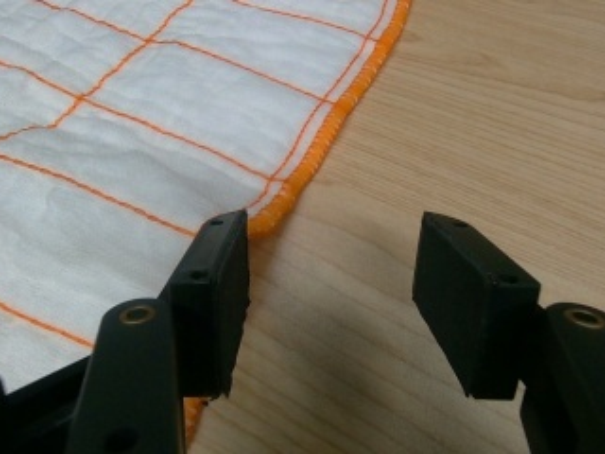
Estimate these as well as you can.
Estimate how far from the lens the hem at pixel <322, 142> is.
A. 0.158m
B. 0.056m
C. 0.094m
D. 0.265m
A. 0.158m
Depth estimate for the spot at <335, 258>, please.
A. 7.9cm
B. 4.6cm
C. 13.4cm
C. 13.4cm
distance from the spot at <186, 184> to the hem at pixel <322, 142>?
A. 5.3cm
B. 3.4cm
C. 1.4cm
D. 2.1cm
A. 5.3cm
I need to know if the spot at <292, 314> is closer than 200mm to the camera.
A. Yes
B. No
A. Yes
